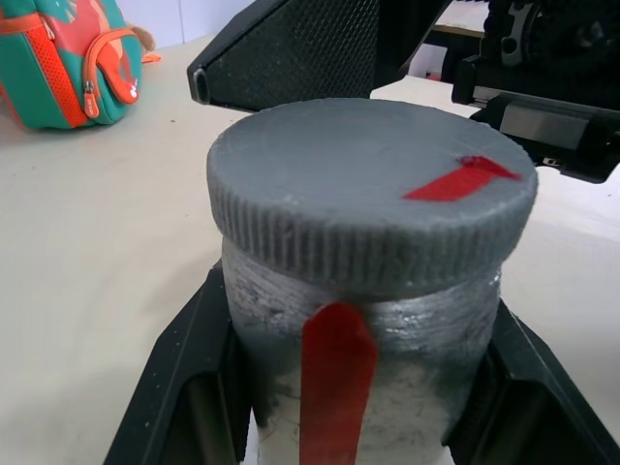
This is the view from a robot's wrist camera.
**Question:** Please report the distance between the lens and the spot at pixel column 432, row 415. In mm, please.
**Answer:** roughly 61 mm

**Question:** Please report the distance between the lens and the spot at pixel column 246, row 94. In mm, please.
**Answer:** roughly 74 mm

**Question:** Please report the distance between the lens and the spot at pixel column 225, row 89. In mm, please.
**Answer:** roughly 71 mm

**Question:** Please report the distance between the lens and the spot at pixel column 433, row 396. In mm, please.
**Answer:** roughly 59 mm

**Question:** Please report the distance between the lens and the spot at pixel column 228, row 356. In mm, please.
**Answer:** roughly 60 mm

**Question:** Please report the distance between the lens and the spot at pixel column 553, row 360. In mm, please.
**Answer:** roughly 61 mm

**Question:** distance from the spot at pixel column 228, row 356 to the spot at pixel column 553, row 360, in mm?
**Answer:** roughly 52 mm

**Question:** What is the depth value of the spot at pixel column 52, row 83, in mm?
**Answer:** roughly 397 mm

